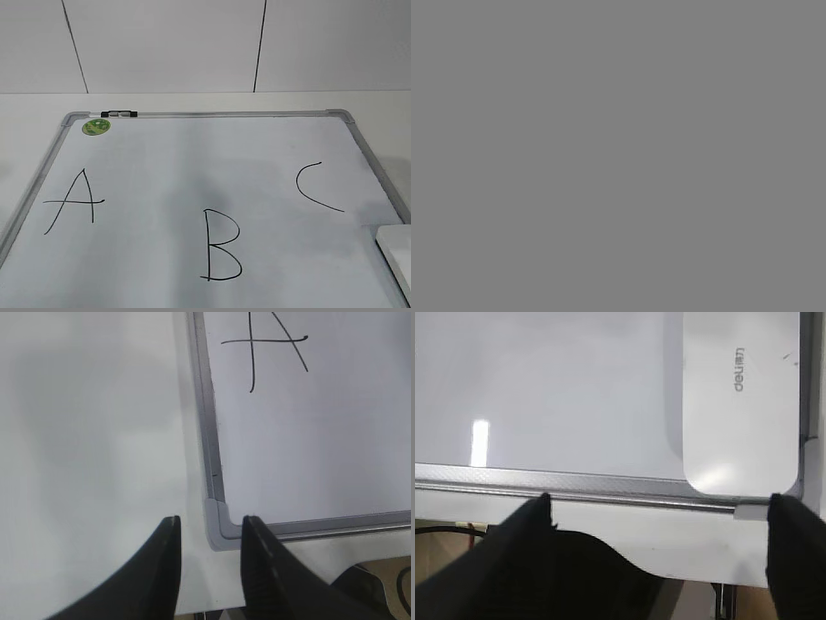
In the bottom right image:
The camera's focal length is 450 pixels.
<question>Based on the wrist camera, what up or down move of the end effector aligns it with the eraser located at (741, 371), in cm? Use signs: + is up.</question>
<answer>0.4</answer>
<question>Please say if the eraser located at (741, 371) is on the left or right of the tool.</question>
<answer>right</answer>
<question>How deep is the eraser located at (741, 371) relative to the fingertips, in the gripper's pointing direction, in cm?</question>
<answer>12.8</answer>
